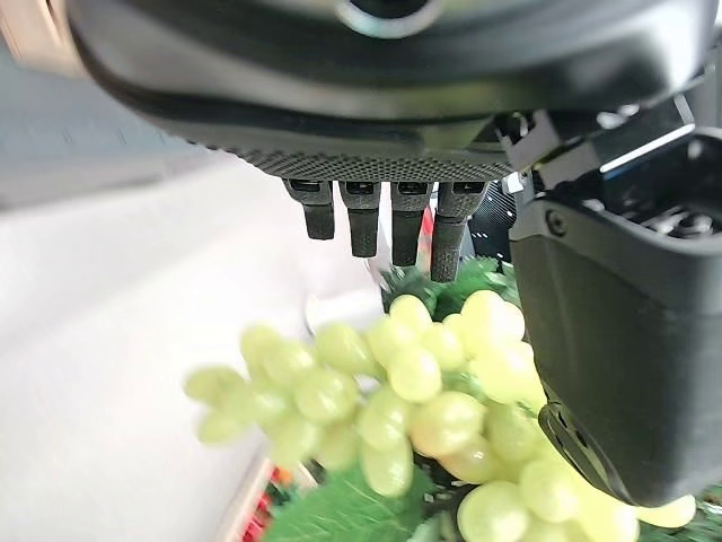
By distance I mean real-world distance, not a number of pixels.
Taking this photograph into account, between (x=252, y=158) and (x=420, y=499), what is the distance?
0.457ft

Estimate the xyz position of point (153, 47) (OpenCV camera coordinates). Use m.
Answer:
(-0.030, -0.032, 0.047)

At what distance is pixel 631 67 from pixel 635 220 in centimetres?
2.5

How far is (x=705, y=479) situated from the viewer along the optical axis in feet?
0.232

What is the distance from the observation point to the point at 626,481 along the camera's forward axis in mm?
78

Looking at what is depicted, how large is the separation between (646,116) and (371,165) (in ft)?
0.167

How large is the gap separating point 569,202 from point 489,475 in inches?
4.57

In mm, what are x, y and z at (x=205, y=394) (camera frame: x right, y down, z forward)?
(-84, 55, 169)

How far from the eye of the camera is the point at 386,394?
0.140 m

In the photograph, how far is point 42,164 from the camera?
40.0cm

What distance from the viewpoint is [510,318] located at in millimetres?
175

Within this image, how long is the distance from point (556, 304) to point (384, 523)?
0.121 meters

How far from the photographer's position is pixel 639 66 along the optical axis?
44 millimetres

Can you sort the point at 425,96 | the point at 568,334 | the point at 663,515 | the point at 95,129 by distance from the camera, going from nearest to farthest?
the point at 425,96, the point at 568,334, the point at 663,515, the point at 95,129

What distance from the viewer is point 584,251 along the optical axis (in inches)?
2.40

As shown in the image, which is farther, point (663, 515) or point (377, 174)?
point (663, 515)

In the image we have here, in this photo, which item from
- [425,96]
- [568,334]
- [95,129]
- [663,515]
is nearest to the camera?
[425,96]

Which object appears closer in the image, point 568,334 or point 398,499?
point 568,334

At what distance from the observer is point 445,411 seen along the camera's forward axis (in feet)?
0.448

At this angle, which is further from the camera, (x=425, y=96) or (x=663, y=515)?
(x=663, y=515)

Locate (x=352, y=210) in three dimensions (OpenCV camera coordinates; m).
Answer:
(-0.010, -0.029, 0.138)

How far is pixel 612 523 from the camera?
0.392 ft

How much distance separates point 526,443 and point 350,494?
77 millimetres
